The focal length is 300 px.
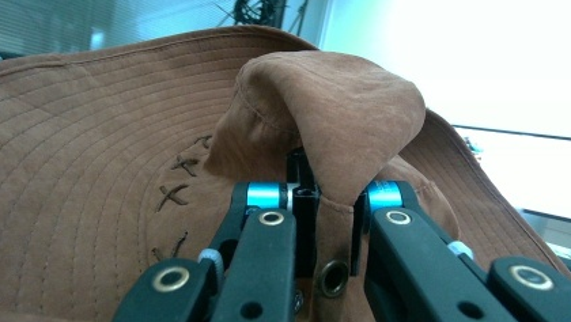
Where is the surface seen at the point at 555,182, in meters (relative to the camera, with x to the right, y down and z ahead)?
(1.212, 0.098, 1.317)

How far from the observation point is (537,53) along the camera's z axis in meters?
1.972

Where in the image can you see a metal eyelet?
(332,277)

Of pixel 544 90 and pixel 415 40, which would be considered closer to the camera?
pixel 544 90

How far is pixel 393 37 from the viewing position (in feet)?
9.539

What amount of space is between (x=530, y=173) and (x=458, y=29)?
5.327 feet

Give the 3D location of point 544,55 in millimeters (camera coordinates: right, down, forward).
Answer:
(1712, -701, 1937)

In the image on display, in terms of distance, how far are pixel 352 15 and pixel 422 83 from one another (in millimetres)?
1129

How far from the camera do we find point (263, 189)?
89 millimetres

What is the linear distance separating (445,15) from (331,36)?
1218 mm

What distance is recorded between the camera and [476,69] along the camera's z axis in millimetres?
2306

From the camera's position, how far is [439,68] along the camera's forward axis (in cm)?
256.4

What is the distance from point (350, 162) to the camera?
83 mm

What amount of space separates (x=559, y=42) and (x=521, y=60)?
202 mm

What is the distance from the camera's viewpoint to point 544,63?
1928 millimetres

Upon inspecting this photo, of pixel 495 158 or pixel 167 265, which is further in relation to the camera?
pixel 495 158

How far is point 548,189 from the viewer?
52.28 inches

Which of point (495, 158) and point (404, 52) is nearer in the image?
point (495, 158)
